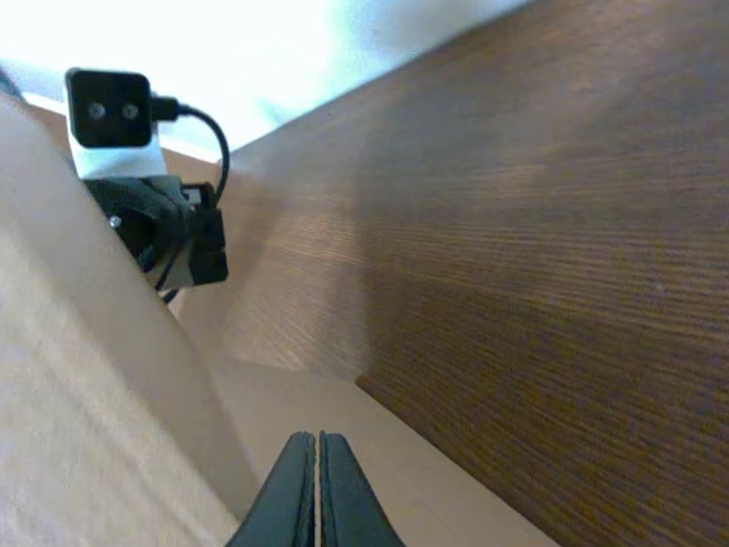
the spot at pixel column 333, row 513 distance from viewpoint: 0.06 m.
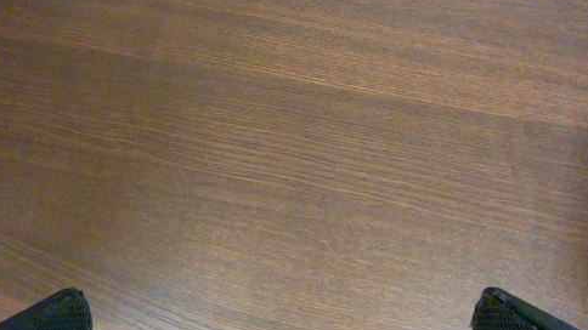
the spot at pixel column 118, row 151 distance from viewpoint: 0.41 m.
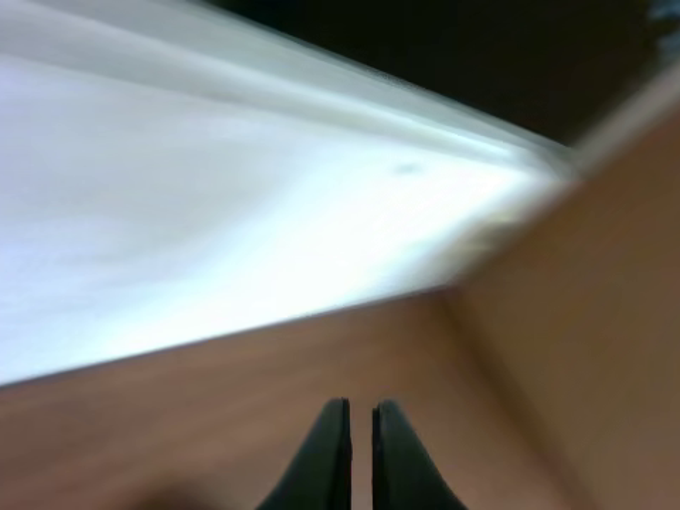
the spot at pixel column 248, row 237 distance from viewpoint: 0.45 m.
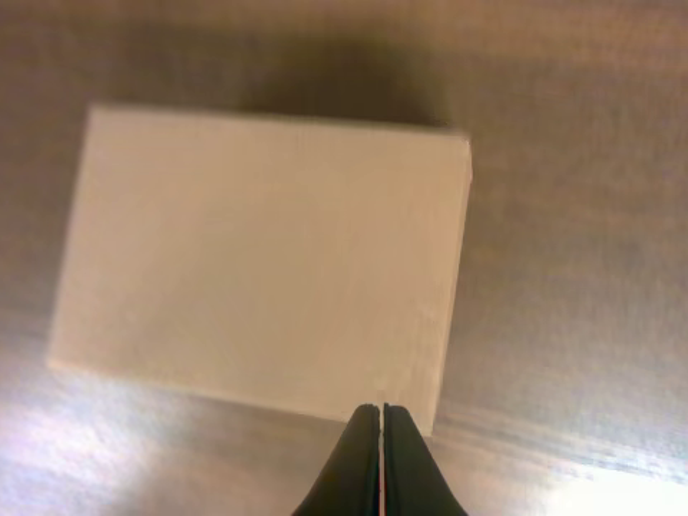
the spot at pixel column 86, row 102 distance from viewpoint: 0.37 m.
